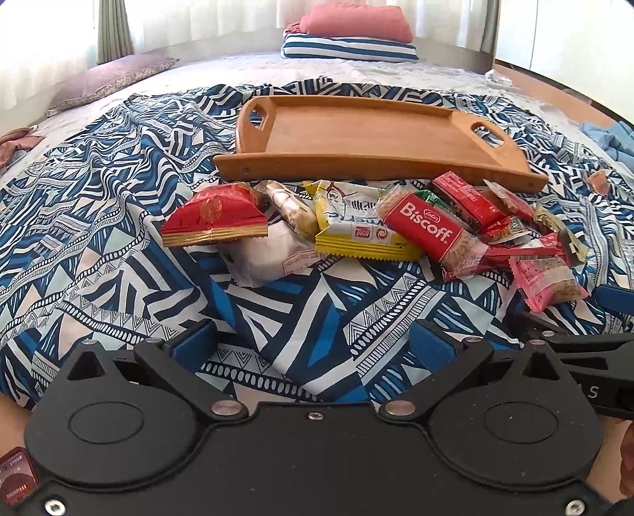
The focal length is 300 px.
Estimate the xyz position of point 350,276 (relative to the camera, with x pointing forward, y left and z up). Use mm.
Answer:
(183, -22, -17)

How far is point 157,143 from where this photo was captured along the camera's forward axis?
303 mm

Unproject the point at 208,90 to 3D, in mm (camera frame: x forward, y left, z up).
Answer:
(451, 191, 285)

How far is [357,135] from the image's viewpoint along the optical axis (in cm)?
34.8

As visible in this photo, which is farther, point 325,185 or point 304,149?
point 304,149

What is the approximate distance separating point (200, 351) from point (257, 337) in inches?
1.14

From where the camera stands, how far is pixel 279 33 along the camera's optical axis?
1331 mm

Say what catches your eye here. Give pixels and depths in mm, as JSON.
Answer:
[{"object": "red Biscoff pack", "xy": [426, 232], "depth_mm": 185}, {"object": "red-and-gold pack", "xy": [214, 218], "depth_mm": 162}, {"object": "pink cake pack", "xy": [548, 280], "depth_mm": 154}, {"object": "empty wooden tray", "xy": [368, 137], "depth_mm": 343}, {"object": "cloth", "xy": [99, 222], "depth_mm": 207}, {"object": "yellow-edged pack", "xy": [356, 230], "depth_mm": 186}]

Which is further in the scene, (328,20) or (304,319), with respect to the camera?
(328,20)

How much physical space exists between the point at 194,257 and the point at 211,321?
0.186ft

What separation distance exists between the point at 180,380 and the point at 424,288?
0.493ft

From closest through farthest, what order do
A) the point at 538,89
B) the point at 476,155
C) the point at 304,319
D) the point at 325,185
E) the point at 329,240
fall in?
the point at 304,319, the point at 329,240, the point at 325,185, the point at 476,155, the point at 538,89

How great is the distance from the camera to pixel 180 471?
38 mm

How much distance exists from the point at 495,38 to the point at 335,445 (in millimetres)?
2078

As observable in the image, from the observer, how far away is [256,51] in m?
1.389

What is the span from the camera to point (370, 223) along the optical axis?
199 millimetres

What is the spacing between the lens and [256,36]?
1329mm

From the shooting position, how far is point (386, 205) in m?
0.199
